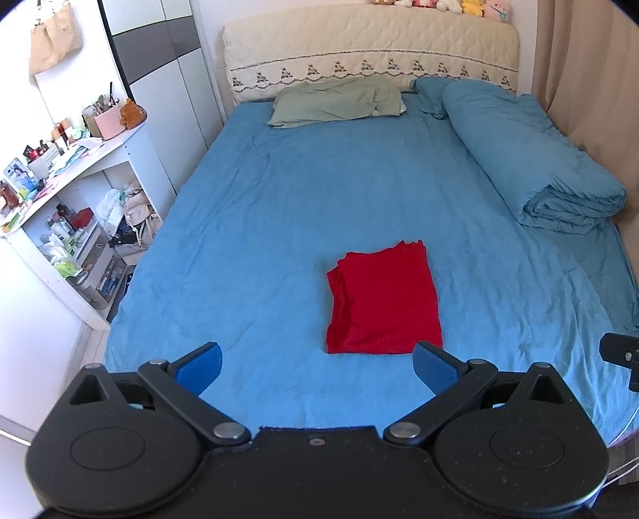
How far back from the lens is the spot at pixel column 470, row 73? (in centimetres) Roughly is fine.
I'd estimate 131 cm.

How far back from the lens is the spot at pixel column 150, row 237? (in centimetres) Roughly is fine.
I'd estimate 116 cm.

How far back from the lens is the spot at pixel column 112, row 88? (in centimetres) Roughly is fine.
I'd estimate 82 cm.

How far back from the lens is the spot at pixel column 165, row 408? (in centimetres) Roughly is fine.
I'd estimate 7 cm.

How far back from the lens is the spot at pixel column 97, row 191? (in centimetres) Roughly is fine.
I'd estimate 106 cm.

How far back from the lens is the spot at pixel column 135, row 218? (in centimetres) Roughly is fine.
I'd estimate 109 cm.

